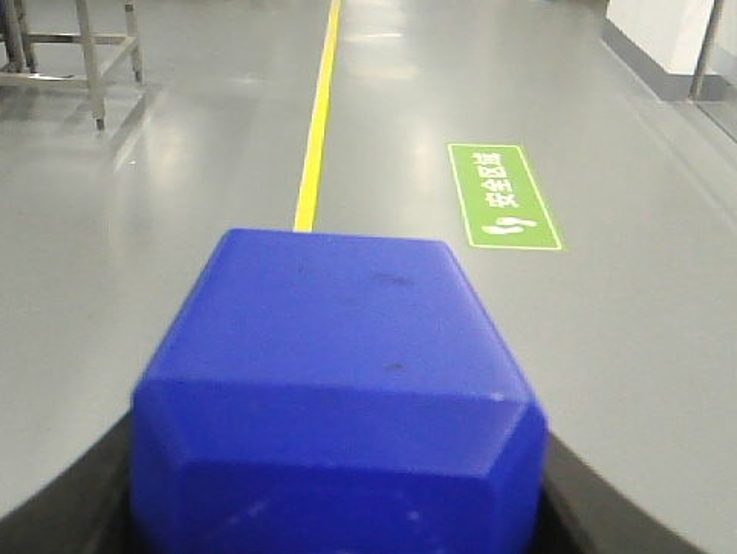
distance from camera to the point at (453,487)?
7.8 centimeters.
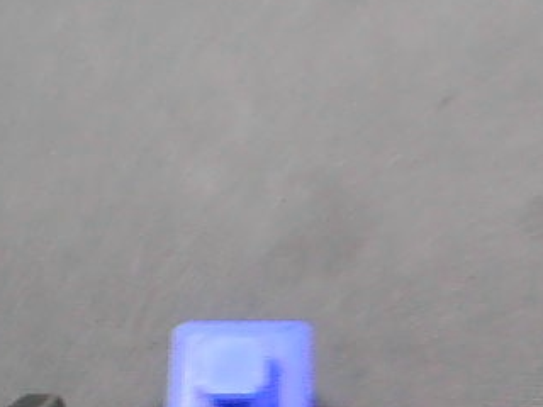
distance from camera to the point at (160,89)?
44.7 centimeters.
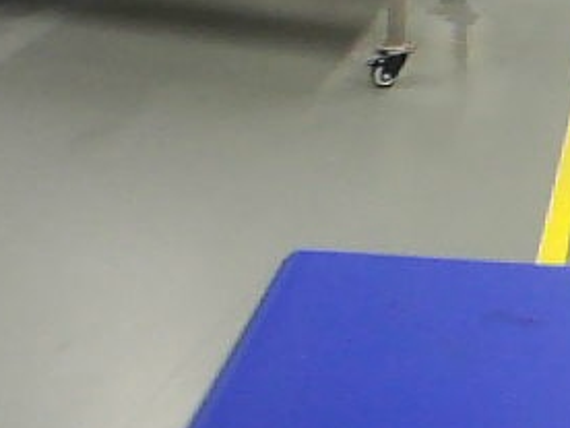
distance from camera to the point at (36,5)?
315.8 centimeters.
